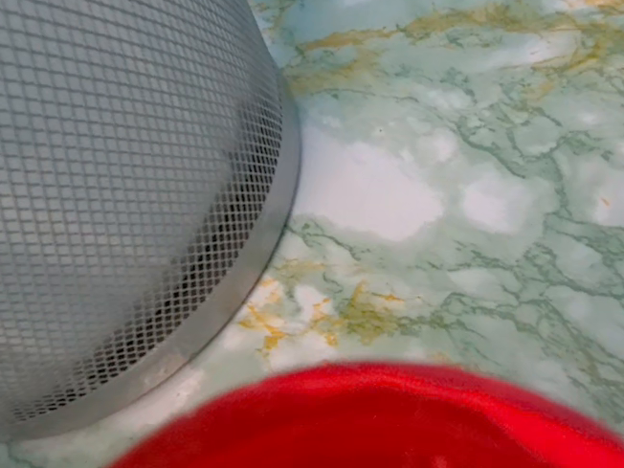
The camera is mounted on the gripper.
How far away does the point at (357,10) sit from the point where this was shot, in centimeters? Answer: About 29.2 cm
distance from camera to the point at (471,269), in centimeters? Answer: About 21.1 cm
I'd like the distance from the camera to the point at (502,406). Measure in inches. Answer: About 7.1 in
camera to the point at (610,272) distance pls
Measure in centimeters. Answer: About 19.2 cm
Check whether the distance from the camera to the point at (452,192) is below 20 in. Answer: Yes
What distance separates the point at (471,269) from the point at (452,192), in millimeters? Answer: About 30 mm
